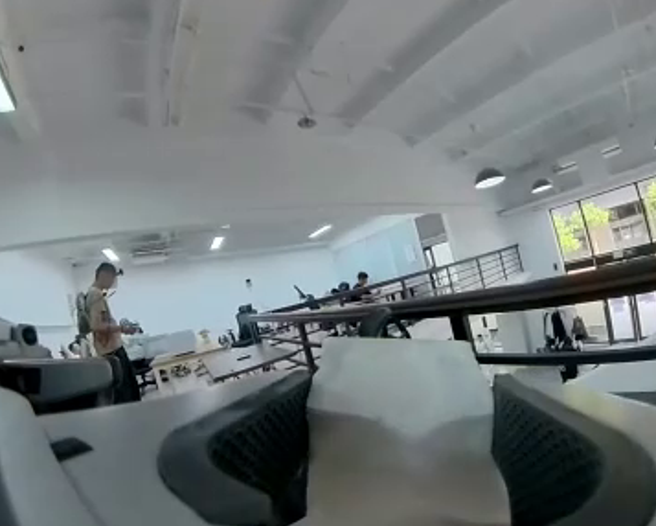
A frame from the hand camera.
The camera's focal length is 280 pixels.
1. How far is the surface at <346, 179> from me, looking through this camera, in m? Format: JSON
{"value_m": 4.56}
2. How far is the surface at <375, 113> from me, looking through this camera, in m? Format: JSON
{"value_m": 4.35}
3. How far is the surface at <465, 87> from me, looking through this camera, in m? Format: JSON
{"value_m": 3.69}
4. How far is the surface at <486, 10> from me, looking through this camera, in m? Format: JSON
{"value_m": 2.05}
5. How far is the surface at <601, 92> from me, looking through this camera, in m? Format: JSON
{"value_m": 2.88}
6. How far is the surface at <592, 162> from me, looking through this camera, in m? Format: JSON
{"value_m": 4.09}
